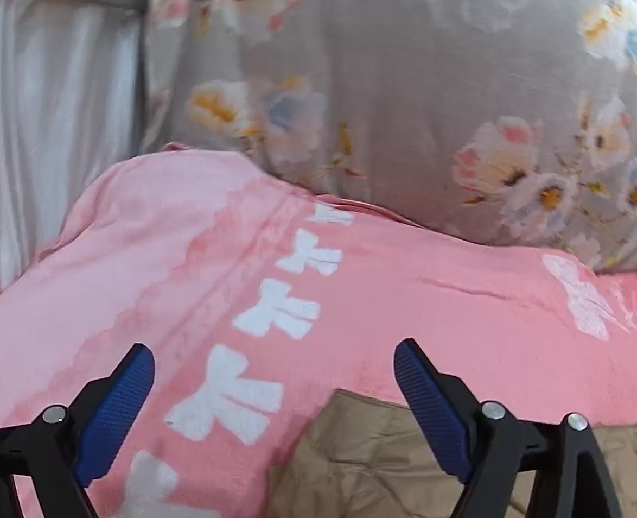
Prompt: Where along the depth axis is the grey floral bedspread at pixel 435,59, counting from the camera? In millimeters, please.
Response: 481 mm

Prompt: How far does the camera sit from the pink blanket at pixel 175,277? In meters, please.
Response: 0.44 m

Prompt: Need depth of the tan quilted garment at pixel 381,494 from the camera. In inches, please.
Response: 8 in

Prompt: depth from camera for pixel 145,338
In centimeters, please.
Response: 33 cm

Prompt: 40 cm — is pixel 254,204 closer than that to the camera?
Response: No

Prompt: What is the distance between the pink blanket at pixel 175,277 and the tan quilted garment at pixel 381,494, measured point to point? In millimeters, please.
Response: 374 mm

